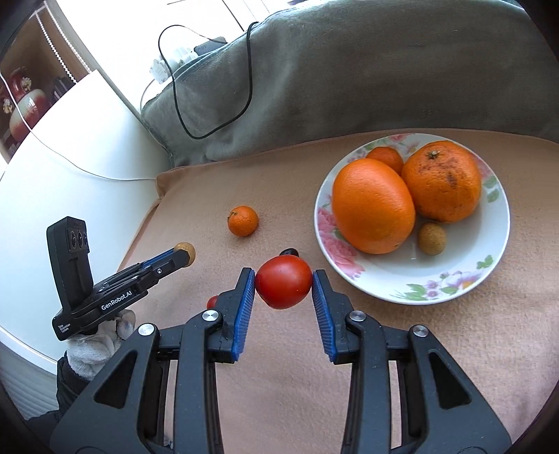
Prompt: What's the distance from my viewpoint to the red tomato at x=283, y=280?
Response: 4.3 in

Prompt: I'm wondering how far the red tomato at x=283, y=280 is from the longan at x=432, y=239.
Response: 4.5 in

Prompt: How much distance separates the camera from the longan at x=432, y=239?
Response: 5.1 in

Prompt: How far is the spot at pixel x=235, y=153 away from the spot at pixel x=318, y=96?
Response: 7.1 in

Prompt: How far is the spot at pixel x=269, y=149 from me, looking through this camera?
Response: 12.3 in

